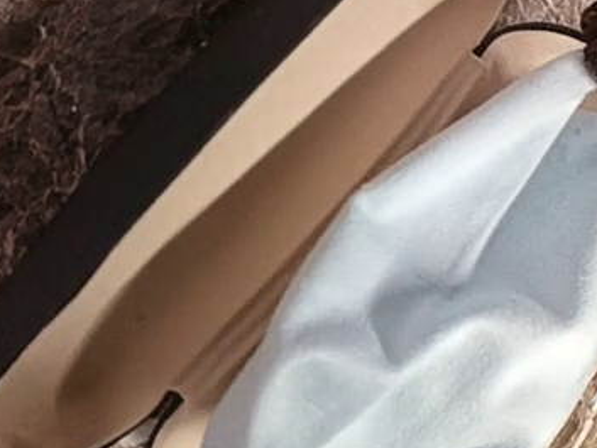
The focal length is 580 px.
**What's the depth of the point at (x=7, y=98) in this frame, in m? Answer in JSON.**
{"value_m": 0.107}

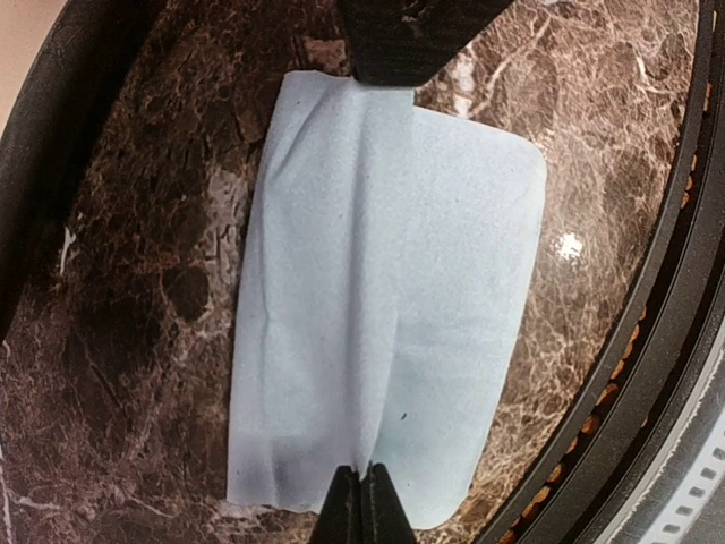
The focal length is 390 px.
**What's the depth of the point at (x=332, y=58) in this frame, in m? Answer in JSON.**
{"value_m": 0.106}

